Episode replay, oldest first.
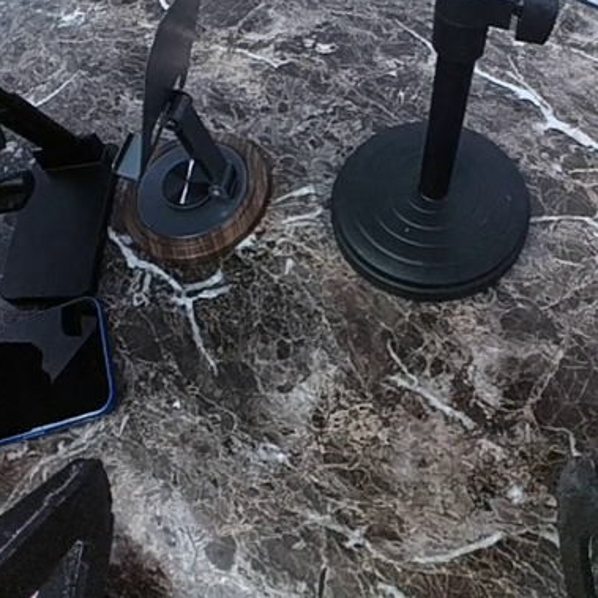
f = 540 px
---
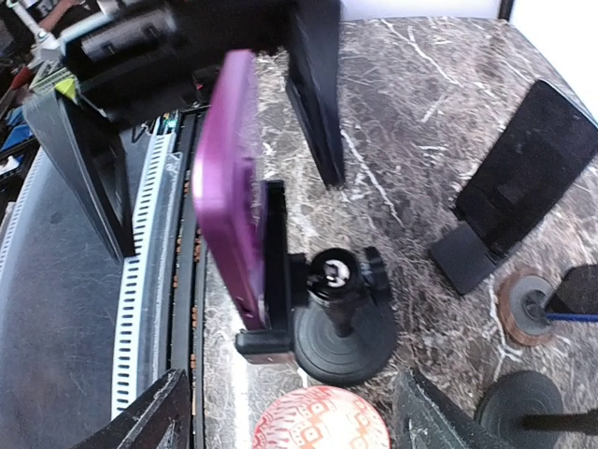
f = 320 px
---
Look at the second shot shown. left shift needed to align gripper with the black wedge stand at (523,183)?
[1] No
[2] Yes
1
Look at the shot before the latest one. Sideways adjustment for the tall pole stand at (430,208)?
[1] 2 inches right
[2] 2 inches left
1
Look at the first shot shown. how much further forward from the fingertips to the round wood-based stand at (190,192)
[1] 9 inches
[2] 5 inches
1
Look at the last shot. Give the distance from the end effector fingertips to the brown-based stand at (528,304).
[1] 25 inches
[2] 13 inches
2
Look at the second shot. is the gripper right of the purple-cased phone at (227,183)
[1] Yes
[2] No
1
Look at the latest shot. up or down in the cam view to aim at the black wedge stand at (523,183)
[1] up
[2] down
1
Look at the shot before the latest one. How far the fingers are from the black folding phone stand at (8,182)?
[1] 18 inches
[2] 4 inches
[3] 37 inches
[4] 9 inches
4
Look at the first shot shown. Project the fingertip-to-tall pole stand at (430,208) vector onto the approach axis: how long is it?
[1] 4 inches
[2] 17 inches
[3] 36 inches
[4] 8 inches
4
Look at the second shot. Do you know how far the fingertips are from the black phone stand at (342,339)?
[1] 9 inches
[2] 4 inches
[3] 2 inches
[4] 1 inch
1
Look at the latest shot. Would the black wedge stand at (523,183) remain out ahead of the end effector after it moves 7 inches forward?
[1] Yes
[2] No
2
